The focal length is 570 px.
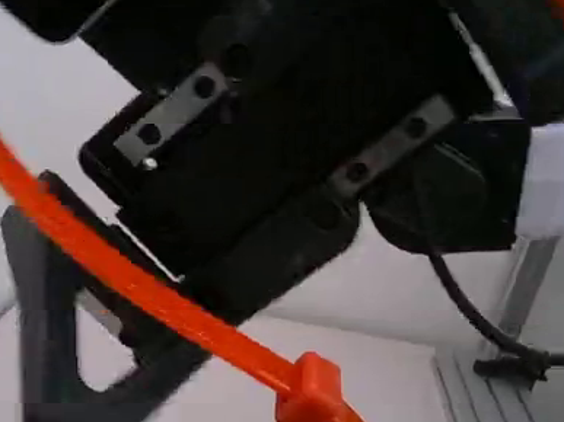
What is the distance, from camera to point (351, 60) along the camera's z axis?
146mm

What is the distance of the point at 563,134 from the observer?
0.788 feet

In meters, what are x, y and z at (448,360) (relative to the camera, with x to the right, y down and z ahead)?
(0.264, 0.238, 0.896)

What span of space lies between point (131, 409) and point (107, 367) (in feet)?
2.30

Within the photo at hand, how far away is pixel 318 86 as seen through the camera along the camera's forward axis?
148 millimetres

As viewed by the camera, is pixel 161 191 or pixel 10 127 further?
pixel 10 127

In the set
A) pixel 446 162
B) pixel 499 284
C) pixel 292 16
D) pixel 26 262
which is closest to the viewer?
pixel 26 262

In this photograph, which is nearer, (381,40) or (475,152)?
(381,40)

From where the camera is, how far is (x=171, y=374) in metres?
0.13

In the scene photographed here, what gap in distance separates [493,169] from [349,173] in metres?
0.10

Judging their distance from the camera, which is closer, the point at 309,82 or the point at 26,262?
the point at 26,262

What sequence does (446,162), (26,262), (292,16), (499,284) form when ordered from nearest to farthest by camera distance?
(26,262)
(292,16)
(446,162)
(499,284)

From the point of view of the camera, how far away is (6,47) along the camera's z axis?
780 millimetres

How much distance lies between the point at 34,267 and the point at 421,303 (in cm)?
87.8

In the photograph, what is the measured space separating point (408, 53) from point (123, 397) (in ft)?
0.35

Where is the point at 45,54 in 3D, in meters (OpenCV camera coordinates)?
(-0.344, -0.227, 0.837)

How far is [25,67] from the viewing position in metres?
0.84

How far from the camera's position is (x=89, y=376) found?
735 mm

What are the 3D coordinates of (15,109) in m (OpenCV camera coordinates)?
(-0.387, -0.147, 0.826)

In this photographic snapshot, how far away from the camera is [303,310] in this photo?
96.2 cm

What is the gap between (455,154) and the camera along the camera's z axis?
0.736ft

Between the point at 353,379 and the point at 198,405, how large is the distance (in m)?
0.24
